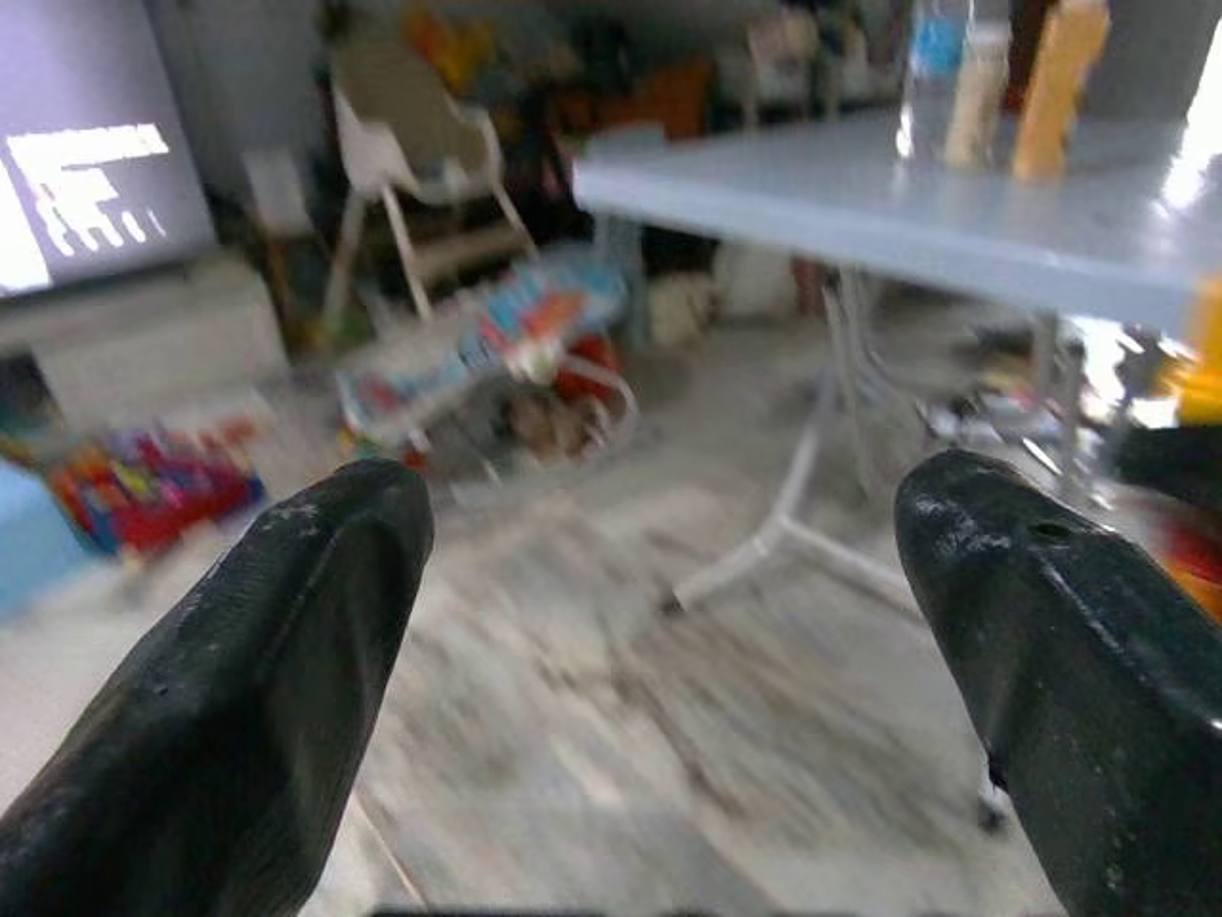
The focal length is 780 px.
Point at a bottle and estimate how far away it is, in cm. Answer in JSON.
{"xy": [1075, 29], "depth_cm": 78.5}
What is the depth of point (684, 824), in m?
0.98
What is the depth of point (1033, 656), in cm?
7.2
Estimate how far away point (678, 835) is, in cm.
96.8
